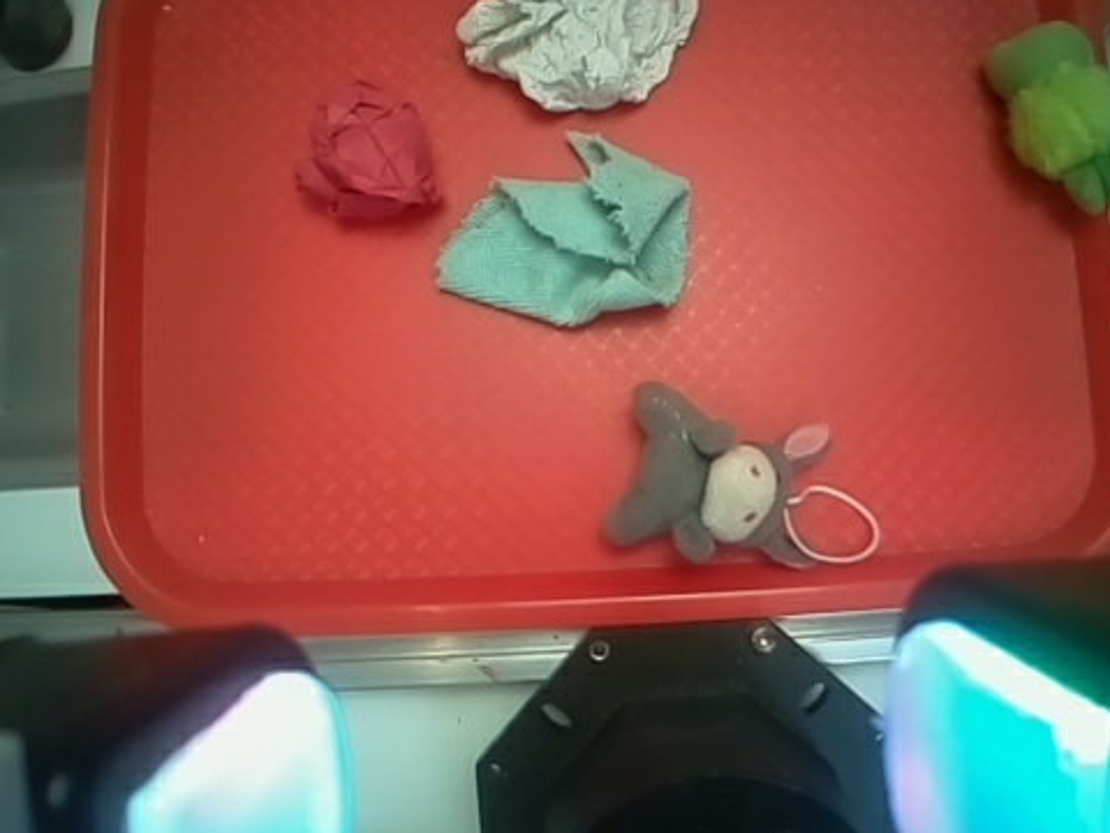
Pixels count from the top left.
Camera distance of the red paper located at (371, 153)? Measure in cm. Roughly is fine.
Around 25 cm.
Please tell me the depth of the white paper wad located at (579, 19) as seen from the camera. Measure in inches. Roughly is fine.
The camera is 10 in from the white paper wad located at (579, 19).
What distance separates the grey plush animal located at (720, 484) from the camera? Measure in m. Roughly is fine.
It's about 0.25 m away.
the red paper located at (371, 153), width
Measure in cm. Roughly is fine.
Maybe 5 cm.
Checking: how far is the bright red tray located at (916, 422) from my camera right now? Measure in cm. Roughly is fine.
About 28 cm.
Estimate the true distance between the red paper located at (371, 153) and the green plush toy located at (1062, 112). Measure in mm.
approx 242 mm
